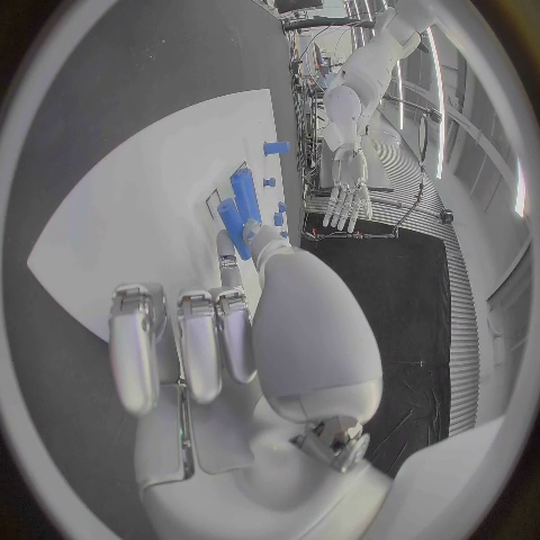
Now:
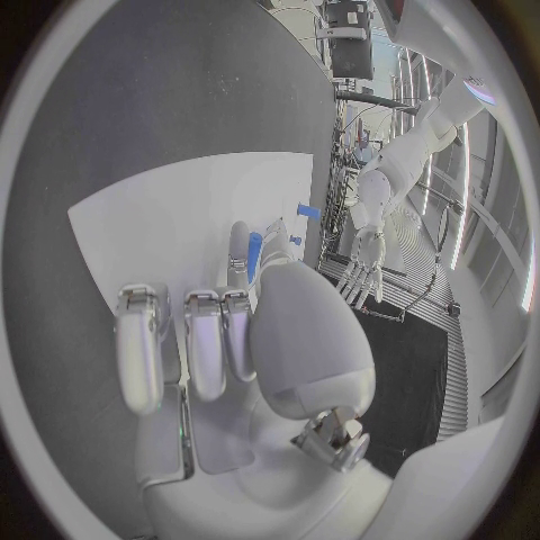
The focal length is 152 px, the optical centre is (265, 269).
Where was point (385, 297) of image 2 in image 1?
[375, 216]
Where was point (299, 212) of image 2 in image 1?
[267, 151]
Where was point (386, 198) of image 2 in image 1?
[357, 112]
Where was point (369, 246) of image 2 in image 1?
[350, 166]
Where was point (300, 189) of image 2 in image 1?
[263, 128]
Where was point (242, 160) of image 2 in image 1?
[188, 115]
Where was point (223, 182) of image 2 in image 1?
[172, 144]
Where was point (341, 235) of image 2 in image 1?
[320, 168]
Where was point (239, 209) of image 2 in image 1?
[197, 165]
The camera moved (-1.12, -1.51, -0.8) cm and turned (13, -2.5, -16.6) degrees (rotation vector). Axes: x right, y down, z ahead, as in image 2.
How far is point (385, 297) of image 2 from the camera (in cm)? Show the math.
Match in image 1: (375, 216)
Lens distortion: too large to triangulate
Depth ≈ 84.2 cm
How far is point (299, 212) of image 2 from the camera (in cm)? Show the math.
Match in image 1: (267, 151)
Lens distortion: too large to triangulate
Depth ≈ 27.8 cm
